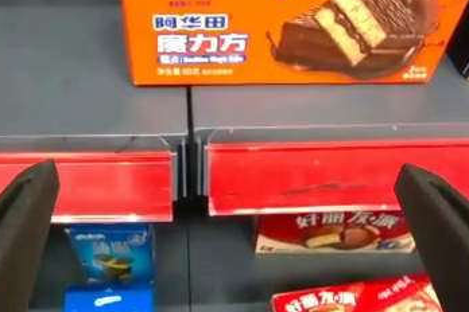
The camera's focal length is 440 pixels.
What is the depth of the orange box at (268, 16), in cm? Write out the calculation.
Physical size ~ 17.4 cm
Endpoints: (124, 16), (460, 16)
Apparent size = 460 - 124 = 336 px
Distance = focal length * physical size / apparent size = 440 * 17.4 / 336 = 22.8 cm
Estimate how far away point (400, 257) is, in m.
0.622
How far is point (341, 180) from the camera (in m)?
0.241
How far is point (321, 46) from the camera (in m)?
0.240
